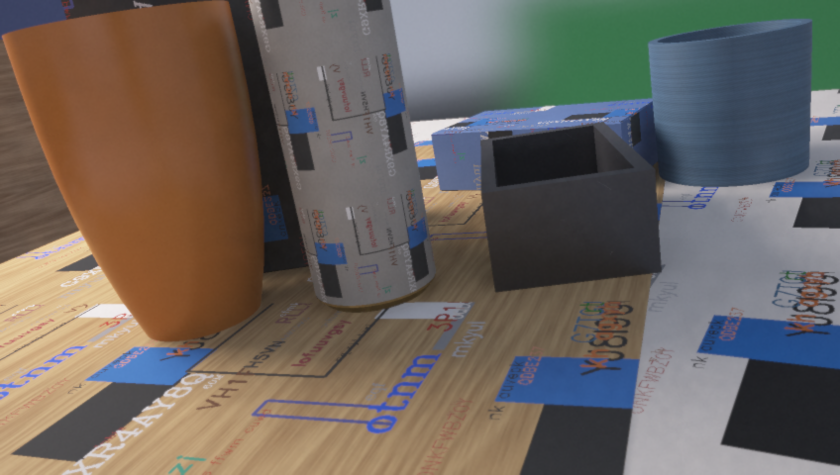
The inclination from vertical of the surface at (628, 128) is 0 degrees.
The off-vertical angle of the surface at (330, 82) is 0 degrees.
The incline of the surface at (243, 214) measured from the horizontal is 81 degrees.
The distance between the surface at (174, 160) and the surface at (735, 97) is 26.7 cm.
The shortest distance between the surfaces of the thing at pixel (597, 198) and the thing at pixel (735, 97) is 3.7 cm.
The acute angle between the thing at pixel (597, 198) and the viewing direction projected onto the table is 8 degrees.
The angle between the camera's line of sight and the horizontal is 17 degrees.
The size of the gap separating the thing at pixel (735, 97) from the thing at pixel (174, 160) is 21.5 cm.
